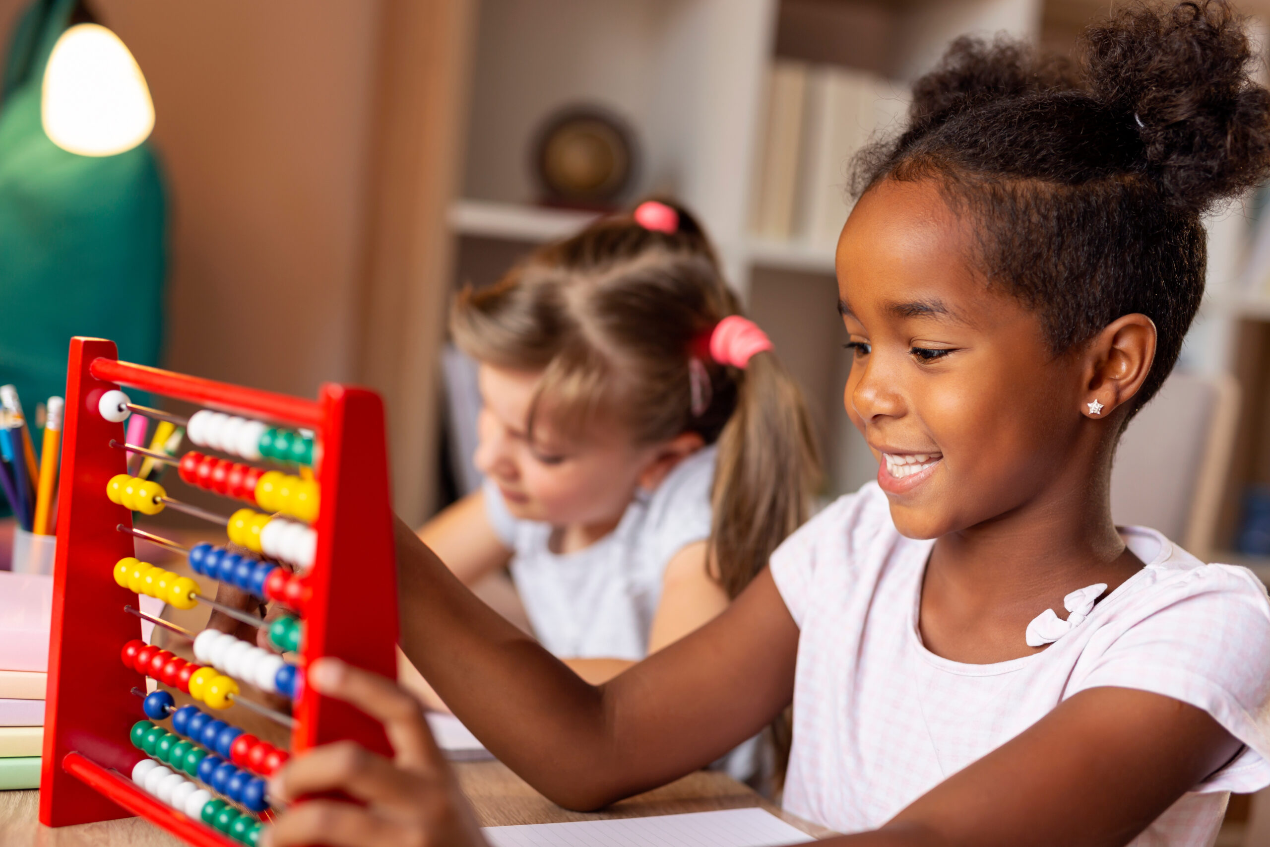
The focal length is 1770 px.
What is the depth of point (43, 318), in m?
1.571
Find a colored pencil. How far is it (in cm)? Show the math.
Location: (48, 466)
Edges: (39, 535), (57, 398)
Apparent size = √((57 − 39)² + (535 − 398)²) = 138 px
Physical size ≈ 9.2 cm
Depth = focal length × physical size ÷ apparent size = 1770 × 9.2 ÷ 138 = 118.0 cm
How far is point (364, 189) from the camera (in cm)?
204.5
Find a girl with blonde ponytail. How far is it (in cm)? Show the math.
Location: (626, 441)
Edges: (615, 673), (642, 205)
Apparent size = √((642 − 615)² + (673 − 205)²) = 469 px
Physical size ≈ 39.8 cm
Depth = focal length × physical size ÷ apparent size = 1770 × 39.8 ÷ 469 = 150.2 cm
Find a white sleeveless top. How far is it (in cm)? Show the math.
Location: (606, 568)
Edges: (530, 621), (713, 482)
Apparent size = √((713 − 530)² + (621 − 482)²) = 230 px
Physical size ≈ 19.9 cm
Depth = focal length × physical size ÷ apparent size = 1770 × 19.9 ÷ 230 = 153.1 cm
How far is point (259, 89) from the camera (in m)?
1.964
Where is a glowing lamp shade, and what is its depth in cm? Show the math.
Location: (95, 94)
Edges: (76, 26), (112, 155)
Apparent size = √((112 − 76)² + (155 − 26)²) = 134 px
Physical size ≈ 11.3 cm
Depth = focal length × physical size ÷ apparent size = 1770 × 11.3 ÷ 134 = 149.3 cm
